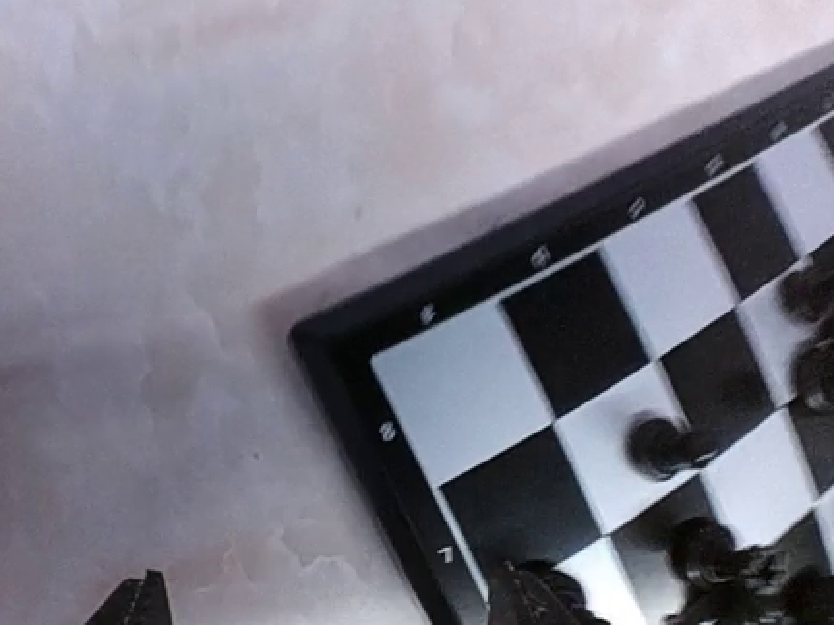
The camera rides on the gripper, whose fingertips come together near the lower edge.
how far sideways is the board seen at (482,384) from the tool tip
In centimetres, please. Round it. right by 4cm
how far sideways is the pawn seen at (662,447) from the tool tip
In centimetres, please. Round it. right by 8cm
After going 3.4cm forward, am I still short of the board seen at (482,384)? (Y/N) Y
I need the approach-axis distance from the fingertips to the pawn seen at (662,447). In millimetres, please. 52mm
